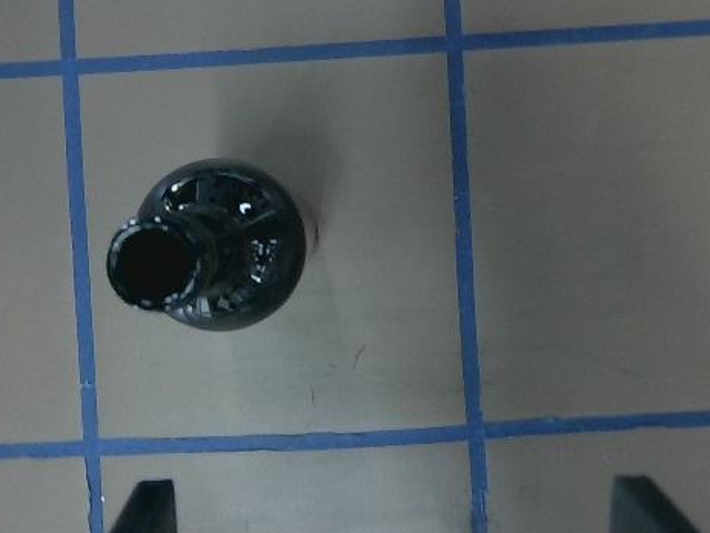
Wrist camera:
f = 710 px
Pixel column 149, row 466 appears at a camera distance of 45cm.
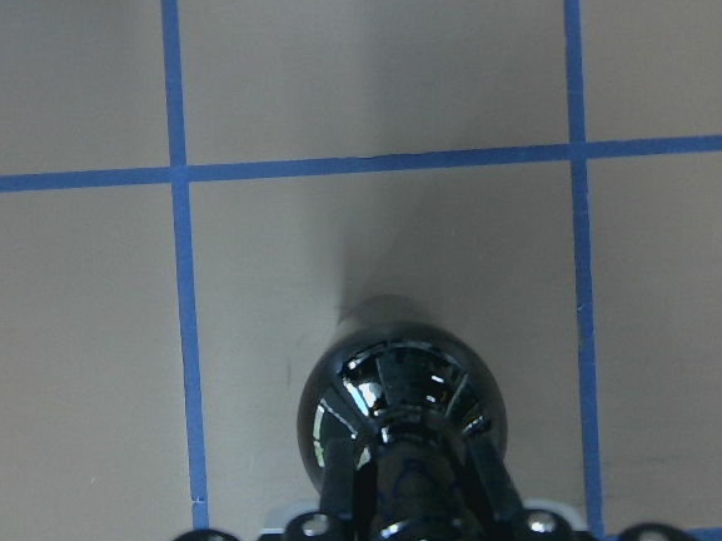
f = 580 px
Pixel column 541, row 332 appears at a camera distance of 35cm.
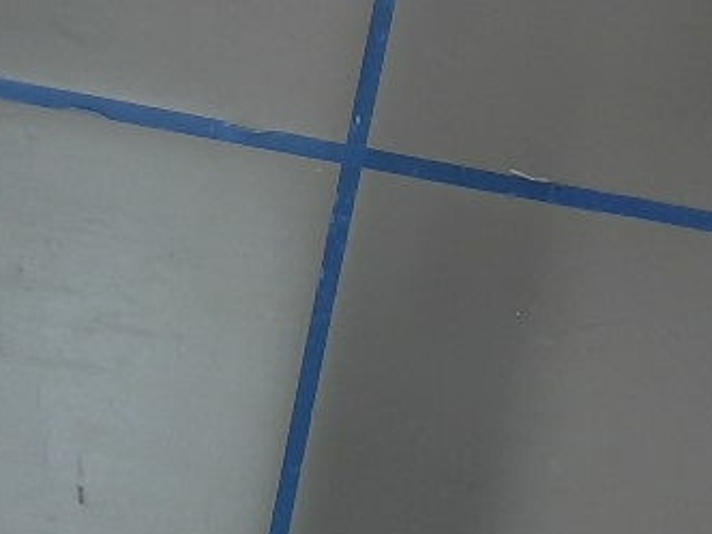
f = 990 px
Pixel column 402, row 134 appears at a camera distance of 49cm.
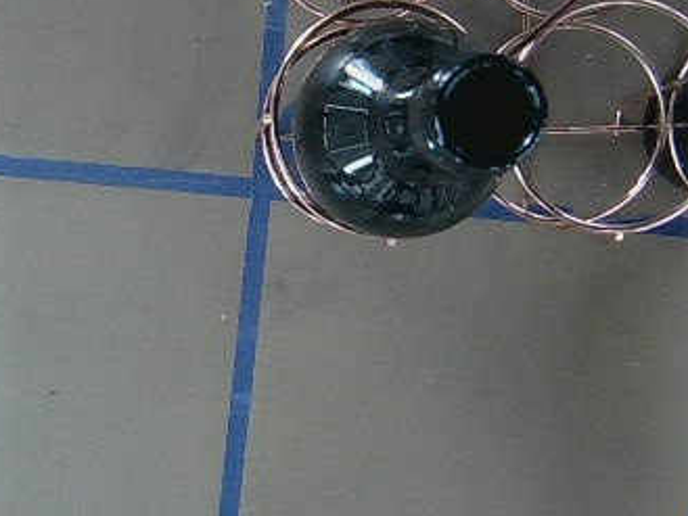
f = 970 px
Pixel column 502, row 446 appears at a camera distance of 49cm.
